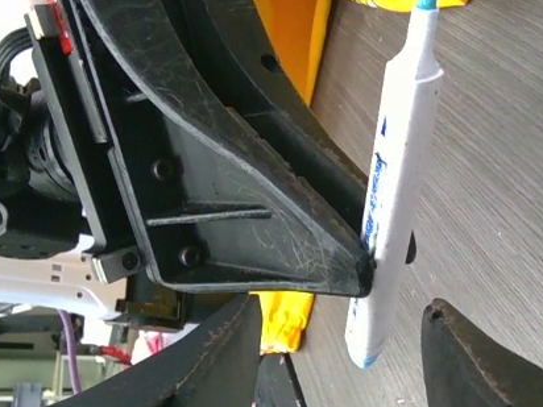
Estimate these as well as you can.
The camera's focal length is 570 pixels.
How far off is pixel (355, 203) from pixel (79, 225)? (in cm)
19.5 centimetres.

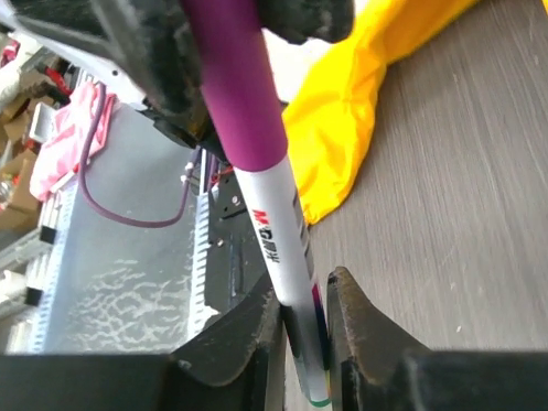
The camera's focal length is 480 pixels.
How far off is pixel (36, 263) from pixel (159, 310)? (in cm)
40.3 centimetres.

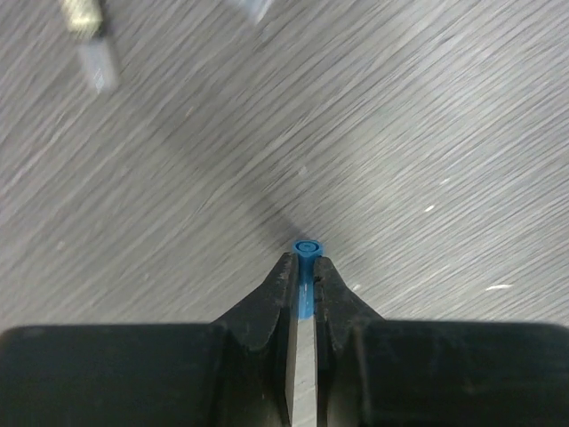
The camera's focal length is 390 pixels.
How far off is pixel (354, 214) from pixel (256, 213)? (in cm)
3.8 centimetres.

